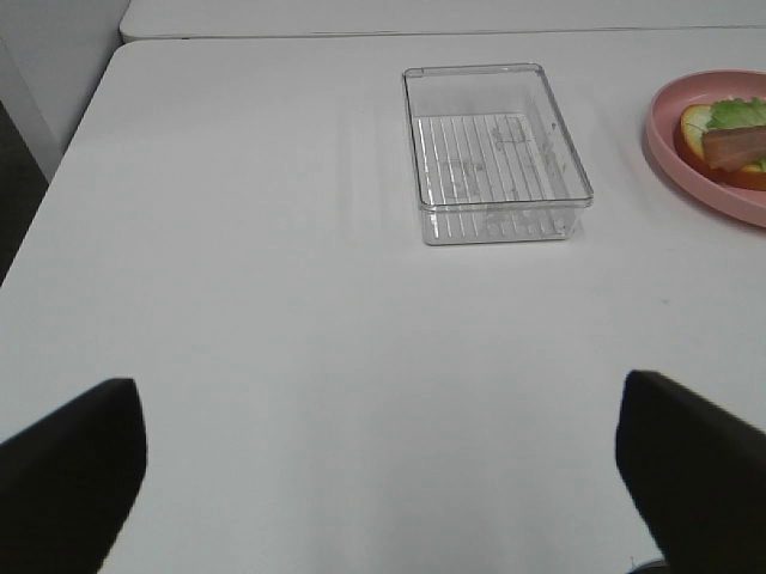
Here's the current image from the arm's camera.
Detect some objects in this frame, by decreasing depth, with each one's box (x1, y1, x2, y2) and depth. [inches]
sandwich: [674, 98, 766, 191], 20.2 in
pink plate: [645, 71, 766, 227], 18.7 in

